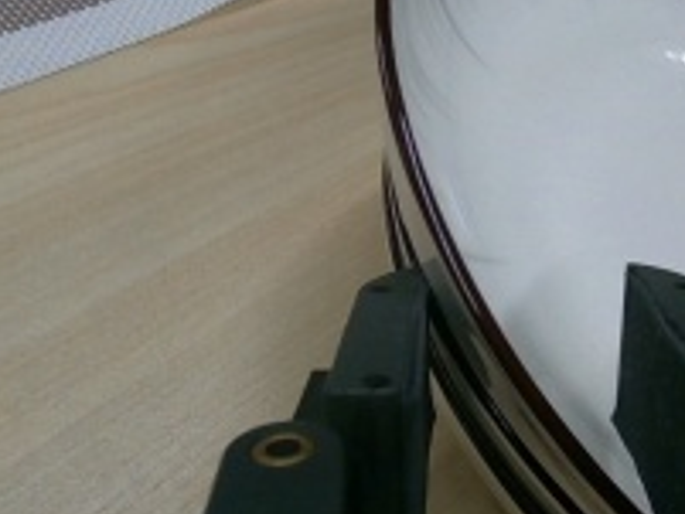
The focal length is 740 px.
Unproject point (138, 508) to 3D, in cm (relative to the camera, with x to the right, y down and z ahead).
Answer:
(-3.3, 4.1, 12.6)

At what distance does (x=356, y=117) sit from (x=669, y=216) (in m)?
0.083

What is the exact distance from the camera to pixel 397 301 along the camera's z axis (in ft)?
0.298

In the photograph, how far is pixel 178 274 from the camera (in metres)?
0.154

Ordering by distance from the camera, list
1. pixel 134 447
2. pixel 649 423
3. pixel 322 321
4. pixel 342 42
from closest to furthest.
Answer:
pixel 649 423, pixel 134 447, pixel 322 321, pixel 342 42

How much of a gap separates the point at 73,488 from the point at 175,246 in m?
0.051

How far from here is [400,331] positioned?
0.271 feet

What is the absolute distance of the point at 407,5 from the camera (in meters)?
0.149

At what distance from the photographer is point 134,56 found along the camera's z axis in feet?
0.610

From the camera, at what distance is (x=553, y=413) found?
0.083 m

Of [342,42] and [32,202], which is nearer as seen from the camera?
[32,202]

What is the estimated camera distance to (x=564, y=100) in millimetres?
180

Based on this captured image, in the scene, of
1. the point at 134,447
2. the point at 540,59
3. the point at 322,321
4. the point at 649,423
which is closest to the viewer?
the point at 649,423

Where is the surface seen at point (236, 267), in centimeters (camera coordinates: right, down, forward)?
(-2.1, 0.2, 15.7)

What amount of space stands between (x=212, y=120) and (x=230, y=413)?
0.073m

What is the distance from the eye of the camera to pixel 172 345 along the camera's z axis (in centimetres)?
14.4

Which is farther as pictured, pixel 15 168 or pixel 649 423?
pixel 15 168

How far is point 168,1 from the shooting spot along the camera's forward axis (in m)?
0.199

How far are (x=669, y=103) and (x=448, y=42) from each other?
71 mm

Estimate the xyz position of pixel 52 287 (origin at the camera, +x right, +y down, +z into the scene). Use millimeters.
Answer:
(-52, 6, 147)
